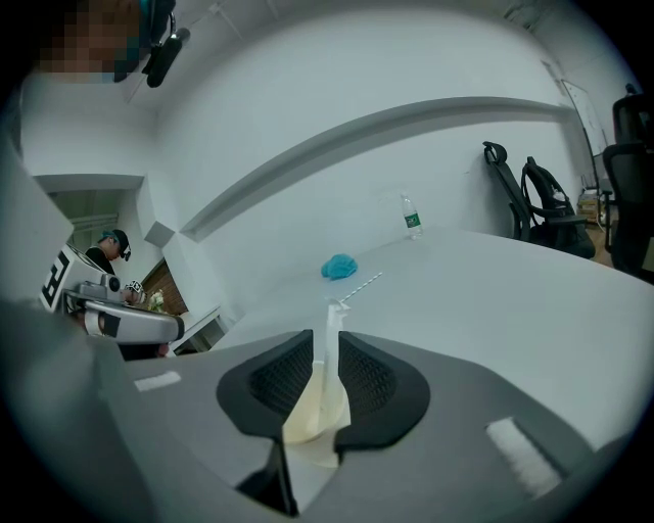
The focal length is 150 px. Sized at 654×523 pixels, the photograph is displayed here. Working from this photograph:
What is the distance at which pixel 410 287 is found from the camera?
34.5cm

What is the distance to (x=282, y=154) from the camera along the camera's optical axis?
81.3cm

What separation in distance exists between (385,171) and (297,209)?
62.9 cm

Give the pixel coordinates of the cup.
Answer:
(306, 419)

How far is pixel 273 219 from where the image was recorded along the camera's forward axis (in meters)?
1.05

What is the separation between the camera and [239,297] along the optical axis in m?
1.27

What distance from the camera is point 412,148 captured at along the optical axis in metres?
0.81

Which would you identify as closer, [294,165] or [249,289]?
[294,165]

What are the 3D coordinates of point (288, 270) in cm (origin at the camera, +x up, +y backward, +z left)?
(-9.0, -112.4, 28.8)

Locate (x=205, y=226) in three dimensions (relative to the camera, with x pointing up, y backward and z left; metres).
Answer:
(0.282, -1.153, 1.078)

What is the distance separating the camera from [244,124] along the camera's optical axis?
2.541 feet

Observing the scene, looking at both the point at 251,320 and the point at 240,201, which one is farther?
the point at 240,201

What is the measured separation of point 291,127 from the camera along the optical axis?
0.75m

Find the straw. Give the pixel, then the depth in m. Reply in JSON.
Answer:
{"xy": [362, 286], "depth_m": 0.467}

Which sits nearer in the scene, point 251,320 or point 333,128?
point 251,320

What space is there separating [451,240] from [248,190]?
1.25m

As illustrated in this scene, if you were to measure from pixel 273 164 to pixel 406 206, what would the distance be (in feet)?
2.73

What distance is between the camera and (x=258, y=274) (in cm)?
117.7

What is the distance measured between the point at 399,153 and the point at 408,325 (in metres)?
1.04
